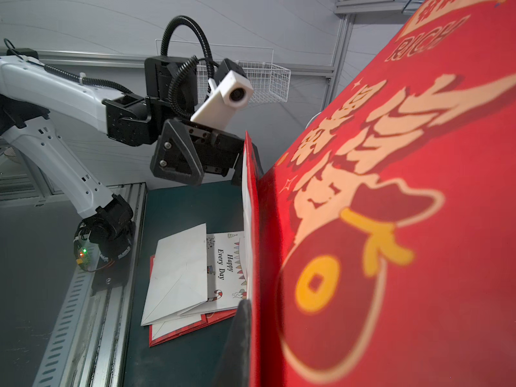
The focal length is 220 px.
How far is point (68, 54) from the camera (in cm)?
56.9
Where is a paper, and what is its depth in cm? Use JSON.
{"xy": [176, 288], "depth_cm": 46.1}
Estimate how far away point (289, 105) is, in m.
0.853
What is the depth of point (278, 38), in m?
0.713
